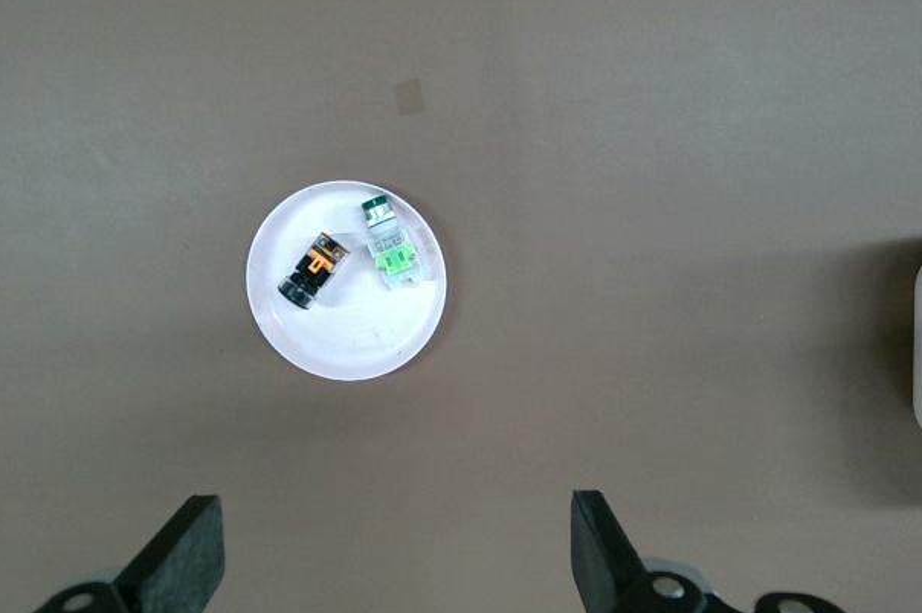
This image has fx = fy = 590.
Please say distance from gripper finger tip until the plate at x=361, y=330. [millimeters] ~406 millimeters
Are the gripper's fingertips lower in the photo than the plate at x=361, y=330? yes
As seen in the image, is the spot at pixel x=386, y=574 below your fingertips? yes
